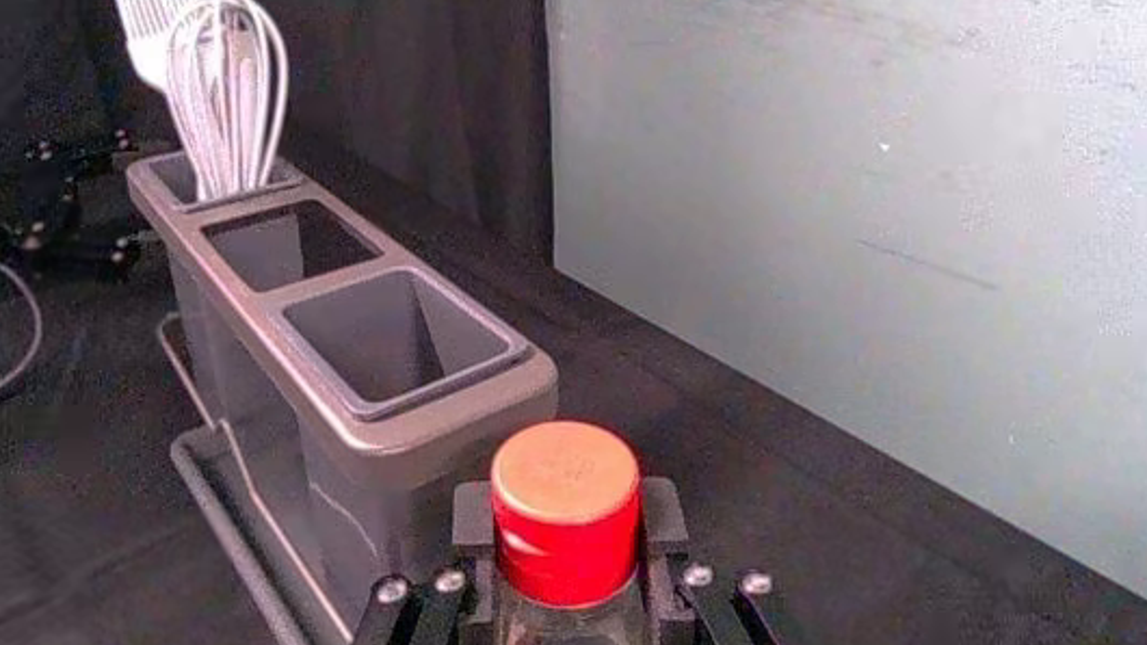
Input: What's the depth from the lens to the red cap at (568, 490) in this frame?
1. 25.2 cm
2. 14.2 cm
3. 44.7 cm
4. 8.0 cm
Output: 2.
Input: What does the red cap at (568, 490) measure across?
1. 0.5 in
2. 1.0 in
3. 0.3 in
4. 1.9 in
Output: 2.
